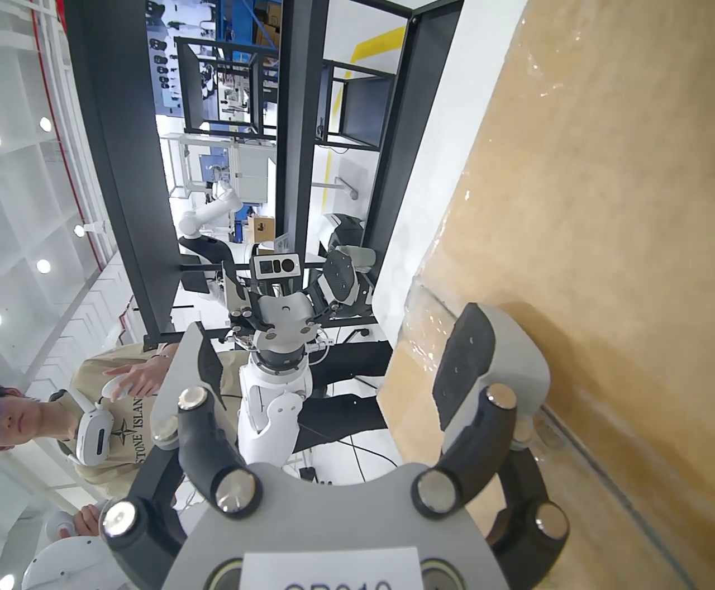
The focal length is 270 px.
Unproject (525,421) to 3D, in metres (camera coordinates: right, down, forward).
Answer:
(0.050, 0.036, 0.075)

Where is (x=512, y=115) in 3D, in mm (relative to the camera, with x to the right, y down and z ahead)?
(58, -63, 89)

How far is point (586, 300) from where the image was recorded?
7.6 centimetres

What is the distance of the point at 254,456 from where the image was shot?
1.385 feet

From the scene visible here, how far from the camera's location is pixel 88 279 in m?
4.535

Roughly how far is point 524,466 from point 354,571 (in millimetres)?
56

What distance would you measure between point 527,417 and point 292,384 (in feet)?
1.100

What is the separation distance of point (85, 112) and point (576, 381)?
1.999ft

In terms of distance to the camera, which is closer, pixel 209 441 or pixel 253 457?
pixel 209 441

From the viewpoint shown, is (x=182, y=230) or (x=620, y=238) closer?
(x=620, y=238)

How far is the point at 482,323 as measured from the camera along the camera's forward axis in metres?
0.087

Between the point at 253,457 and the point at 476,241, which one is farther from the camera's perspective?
the point at 253,457

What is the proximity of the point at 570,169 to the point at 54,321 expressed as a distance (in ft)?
19.289

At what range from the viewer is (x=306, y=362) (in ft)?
1.230

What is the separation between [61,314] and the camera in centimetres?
398.2

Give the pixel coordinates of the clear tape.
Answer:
(424,318)

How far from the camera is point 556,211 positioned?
3.14 inches

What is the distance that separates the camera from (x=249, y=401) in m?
0.377
